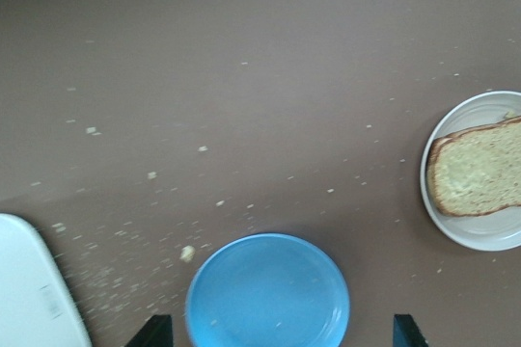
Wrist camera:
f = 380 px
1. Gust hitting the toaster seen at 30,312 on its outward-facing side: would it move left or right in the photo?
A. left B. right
B
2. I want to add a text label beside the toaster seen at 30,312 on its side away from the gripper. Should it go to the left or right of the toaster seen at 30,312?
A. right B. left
B
